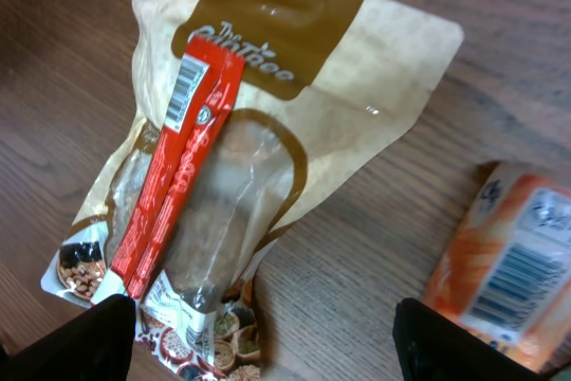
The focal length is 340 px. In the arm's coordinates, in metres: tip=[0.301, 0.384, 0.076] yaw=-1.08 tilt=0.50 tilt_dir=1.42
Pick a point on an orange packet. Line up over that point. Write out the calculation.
Orange packet: at (517, 279)
Where the gripper would land: (334, 239)
Offset right in the image ~ 0.063 m
Offset up in the image ~ 0.010 m (measured parallel to the ground, though from here the point appears below the landing spot)
Image right, in the arm's axes = (cos(yaw), sin(yaw)) = (cos(-1.08), sin(-1.08)) = (0.471, -0.882)
Image up, in the arm's axes = (-sin(yaw), cos(yaw)) = (0.882, 0.471)
Move = offset right * image right + offset up * image up = 0.063 * (0.471, -0.882) + 0.010 * (0.882, 0.471) = (0.038, -0.051) m
Goal = tip + move = (0.301, 0.384) + (0.038, -0.051) = (0.339, 0.333) m
Distance to move = sqrt(0.038**2 + (-0.051)**2) = 0.064 m
Lined up before moving (within 0.02 m)? 0.064 >= 0.02, so no
